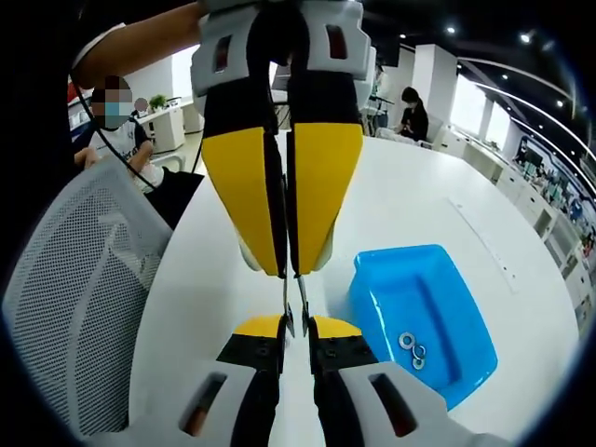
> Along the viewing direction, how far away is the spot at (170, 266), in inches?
8.2 in.
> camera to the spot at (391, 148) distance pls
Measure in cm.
63.5 cm.
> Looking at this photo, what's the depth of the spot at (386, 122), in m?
2.164 m.
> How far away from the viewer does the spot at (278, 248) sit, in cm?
6.2 cm.
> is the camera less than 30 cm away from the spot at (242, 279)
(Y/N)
Y.
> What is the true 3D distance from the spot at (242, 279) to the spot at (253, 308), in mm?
38 mm.
